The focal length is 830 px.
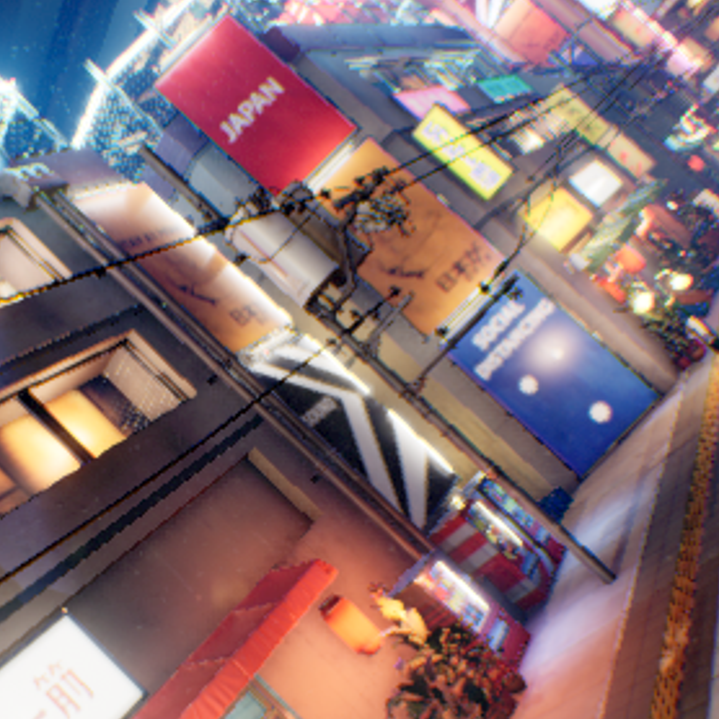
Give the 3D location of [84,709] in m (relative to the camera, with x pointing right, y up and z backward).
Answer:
(-3.21, -4.12, -8.84)

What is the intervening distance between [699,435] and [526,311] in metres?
5.74

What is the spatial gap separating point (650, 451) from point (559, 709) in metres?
8.15

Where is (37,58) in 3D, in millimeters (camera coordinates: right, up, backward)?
(-12329, 11241, -31960)

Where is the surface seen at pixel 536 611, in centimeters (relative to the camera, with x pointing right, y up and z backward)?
(294, -437, -1451)

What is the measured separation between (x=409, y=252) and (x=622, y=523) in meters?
8.39

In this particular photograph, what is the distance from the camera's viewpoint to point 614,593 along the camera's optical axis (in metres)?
12.6

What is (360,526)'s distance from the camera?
14437 millimetres

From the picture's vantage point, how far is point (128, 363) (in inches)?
575

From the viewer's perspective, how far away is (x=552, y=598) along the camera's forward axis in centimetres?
1448

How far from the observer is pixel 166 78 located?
21.0 meters

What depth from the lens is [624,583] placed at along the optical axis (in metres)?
12.6

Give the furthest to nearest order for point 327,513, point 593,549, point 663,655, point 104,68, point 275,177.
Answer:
point 104,68 → point 275,177 → point 593,549 → point 327,513 → point 663,655

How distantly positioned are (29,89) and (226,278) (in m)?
20.5

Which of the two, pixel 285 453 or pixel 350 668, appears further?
pixel 285 453

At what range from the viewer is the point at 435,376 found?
20174 mm

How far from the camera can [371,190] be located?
12.8m

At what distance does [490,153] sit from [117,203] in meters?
9.35

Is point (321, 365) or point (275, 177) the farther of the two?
point (275, 177)

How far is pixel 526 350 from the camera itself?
20465 mm

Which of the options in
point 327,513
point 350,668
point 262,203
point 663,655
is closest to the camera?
point 663,655

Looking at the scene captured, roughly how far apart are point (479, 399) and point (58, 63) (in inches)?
1001

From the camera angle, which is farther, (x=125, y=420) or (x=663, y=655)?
(x=125, y=420)
